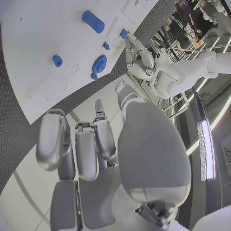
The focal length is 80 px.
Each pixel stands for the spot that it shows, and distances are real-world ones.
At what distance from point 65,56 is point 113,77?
1.503 feet

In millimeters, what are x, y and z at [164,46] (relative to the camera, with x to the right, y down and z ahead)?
(457, -529, 595)

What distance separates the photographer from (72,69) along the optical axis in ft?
0.592

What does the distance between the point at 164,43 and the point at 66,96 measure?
87.1 centimetres

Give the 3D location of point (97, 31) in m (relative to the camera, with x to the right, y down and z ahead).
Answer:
(-0.027, -0.098, 0.095)

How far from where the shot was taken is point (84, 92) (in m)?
0.351

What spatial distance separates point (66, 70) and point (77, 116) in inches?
40.56

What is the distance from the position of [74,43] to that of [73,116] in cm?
106.3

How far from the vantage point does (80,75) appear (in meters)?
0.229

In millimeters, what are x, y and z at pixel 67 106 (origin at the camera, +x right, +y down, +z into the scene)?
(-187, -27, 288)

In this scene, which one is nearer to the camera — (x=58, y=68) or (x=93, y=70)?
(x=58, y=68)

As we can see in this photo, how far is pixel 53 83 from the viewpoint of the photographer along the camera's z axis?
0.504 feet

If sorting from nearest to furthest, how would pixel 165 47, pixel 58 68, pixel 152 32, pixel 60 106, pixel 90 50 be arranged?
pixel 58 68, pixel 90 50, pixel 60 106, pixel 152 32, pixel 165 47

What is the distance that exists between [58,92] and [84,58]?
4.05 inches

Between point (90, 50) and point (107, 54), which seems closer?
point (90, 50)

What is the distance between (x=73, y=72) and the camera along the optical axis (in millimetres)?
193

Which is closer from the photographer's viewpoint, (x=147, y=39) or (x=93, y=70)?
(x=93, y=70)

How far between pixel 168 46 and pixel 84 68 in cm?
78.7

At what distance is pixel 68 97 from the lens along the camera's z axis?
10.21 inches

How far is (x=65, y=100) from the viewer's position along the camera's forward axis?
249 millimetres

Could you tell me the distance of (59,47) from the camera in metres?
0.107

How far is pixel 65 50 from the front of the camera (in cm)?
12.2

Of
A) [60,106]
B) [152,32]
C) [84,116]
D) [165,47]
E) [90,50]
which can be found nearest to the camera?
[90,50]
